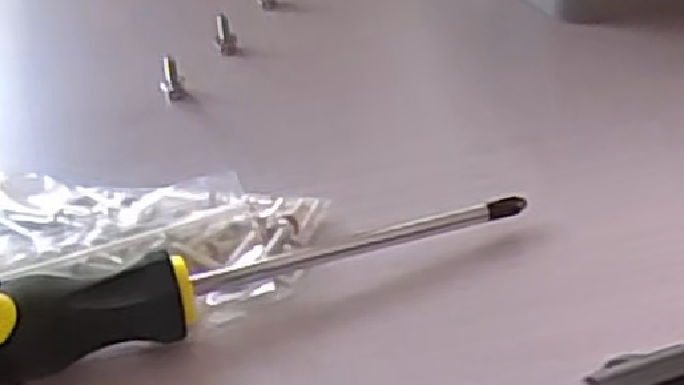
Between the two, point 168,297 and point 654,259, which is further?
point 654,259

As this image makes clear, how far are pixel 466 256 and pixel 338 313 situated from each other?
0.134 ft

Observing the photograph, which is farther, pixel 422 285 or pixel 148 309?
pixel 422 285

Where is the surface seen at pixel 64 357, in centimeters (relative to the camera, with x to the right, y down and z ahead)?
(-6.7, 4.0, 23.5)

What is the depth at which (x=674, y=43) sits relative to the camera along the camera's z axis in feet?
1.18

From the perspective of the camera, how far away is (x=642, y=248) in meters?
0.27

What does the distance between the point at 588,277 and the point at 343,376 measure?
0.07 m

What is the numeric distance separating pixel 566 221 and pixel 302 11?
150 millimetres

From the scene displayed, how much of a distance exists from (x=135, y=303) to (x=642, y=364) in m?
0.13

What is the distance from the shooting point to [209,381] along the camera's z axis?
24.2 cm

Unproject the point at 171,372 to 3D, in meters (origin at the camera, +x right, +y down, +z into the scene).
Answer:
(-0.043, 0.045, 0.244)

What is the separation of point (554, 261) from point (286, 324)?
75 mm

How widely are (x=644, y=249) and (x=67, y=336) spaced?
0.15 meters

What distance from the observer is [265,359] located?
248mm

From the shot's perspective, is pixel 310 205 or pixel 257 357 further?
pixel 310 205

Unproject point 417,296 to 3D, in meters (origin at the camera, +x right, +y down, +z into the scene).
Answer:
(0.020, 0.027, 0.262)

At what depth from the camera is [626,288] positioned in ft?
0.86

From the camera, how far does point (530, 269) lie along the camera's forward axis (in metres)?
0.27

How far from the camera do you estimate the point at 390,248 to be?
0.27 metres

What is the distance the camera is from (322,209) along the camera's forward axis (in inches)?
11.27

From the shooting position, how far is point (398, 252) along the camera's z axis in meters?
0.27
